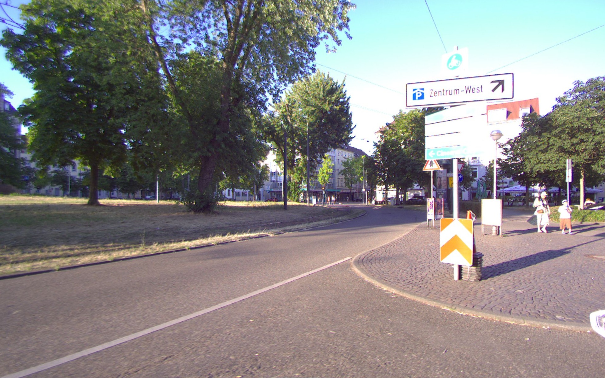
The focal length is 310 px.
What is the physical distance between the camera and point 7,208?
16.0m

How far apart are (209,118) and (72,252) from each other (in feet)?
39.0

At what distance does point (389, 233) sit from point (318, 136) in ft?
119

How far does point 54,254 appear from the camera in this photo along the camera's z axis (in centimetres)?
789

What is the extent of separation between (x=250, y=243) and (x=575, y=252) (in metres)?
8.65

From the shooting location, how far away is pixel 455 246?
5.30 metres

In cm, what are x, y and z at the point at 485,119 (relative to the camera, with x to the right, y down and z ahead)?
(290, -111, 498)

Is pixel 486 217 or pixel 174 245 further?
pixel 486 217

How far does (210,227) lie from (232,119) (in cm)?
693

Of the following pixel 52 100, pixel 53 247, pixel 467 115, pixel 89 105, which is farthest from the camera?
pixel 89 105

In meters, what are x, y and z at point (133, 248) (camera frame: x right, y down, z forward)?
(-4.72, 1.50, 8.57)

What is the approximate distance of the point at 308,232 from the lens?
12125mm

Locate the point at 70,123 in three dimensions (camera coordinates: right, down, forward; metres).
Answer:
(-13.27, -3.69, 17.55)

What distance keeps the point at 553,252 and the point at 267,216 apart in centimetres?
1419

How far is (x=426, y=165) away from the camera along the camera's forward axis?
1400cm

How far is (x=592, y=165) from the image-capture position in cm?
2201

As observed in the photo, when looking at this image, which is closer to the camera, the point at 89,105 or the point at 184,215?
the point at 184,215

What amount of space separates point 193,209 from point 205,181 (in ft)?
5.81

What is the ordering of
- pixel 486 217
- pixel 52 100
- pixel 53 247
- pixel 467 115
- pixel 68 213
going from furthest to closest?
pixel 52 100 → pixel 68 213 → pixel 486 217 → pixel 53 247 → pixel 467 115

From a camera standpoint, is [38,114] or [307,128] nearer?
[38,114]

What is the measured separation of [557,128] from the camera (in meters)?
25.2

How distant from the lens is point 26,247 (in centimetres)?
872

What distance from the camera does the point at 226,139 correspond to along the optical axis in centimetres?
2096
